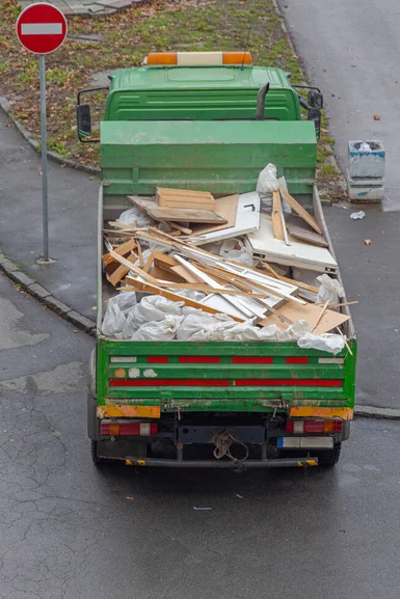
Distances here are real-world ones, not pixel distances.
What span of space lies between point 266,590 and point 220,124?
20.9ft

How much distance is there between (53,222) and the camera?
941 inches

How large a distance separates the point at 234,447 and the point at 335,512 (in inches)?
47.2

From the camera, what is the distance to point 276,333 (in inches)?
511

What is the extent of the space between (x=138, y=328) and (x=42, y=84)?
7.63 metres

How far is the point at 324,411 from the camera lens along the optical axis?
1320 cm

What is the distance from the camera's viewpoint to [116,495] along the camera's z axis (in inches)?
569

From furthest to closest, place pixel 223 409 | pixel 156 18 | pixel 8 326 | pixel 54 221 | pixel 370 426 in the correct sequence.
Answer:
pixel 156 18, pixel 54 221, pixel 8 326, pixel 370 426, pixel 223 409

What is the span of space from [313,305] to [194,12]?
87.0ft

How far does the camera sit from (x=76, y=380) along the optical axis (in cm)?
1757

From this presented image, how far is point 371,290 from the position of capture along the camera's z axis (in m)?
20.8

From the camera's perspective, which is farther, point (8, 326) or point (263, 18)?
point (263, 18)

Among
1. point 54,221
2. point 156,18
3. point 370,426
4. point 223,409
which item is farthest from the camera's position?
point 156,18

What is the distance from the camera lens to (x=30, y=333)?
756 inches

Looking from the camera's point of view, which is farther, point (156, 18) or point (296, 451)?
point (156, 18)

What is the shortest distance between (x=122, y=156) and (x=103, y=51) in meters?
18.4

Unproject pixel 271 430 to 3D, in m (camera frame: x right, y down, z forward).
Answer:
(0.55, 1.00, 13.85)

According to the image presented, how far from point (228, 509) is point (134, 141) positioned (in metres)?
4.44

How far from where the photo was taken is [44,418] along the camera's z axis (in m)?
16.4

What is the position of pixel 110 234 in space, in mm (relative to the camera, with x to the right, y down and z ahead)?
(-814, -596, 16557)

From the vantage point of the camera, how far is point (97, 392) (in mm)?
13126

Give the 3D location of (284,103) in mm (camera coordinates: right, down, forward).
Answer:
(869, -2029, 18771)

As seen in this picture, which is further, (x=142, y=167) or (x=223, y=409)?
(x=142, y=167)
